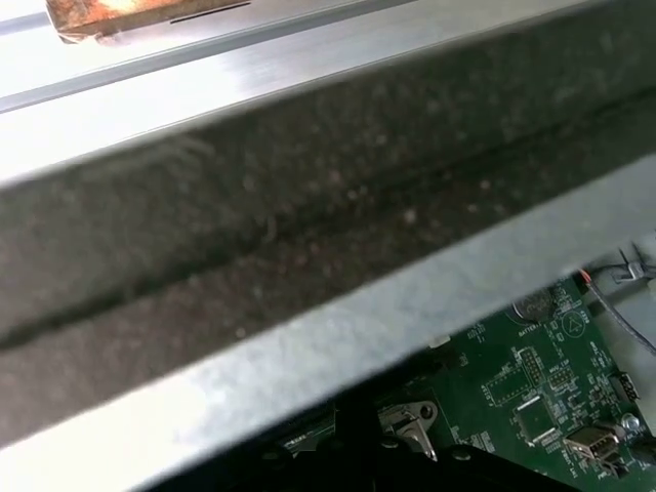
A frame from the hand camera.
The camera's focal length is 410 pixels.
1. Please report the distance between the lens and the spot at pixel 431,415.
17.3 cm
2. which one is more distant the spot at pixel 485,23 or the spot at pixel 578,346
The spot at pixel 485,23
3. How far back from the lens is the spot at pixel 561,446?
18.0 cm
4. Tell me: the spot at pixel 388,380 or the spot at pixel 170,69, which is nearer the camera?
The spot at pixel 388,380
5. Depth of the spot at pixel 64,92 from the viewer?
19.5 cm
